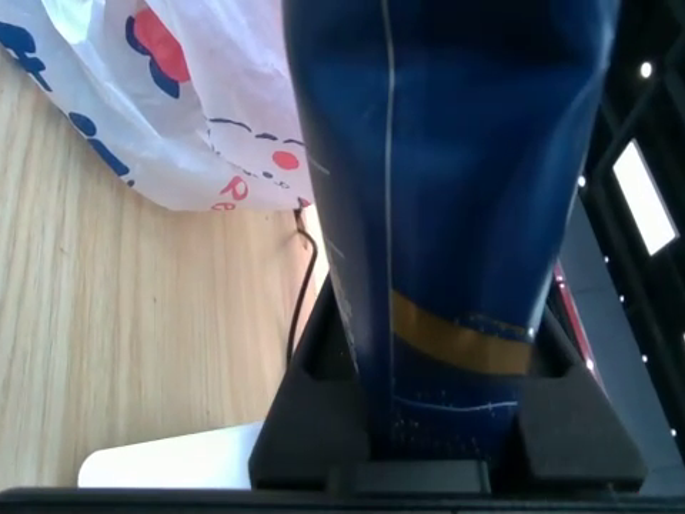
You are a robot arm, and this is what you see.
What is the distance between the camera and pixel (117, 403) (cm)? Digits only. 16.8
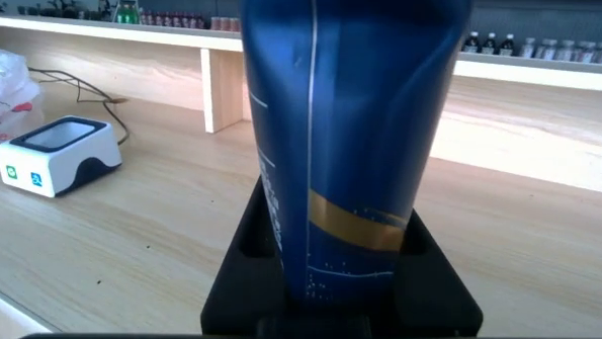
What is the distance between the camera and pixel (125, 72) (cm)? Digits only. 81.9
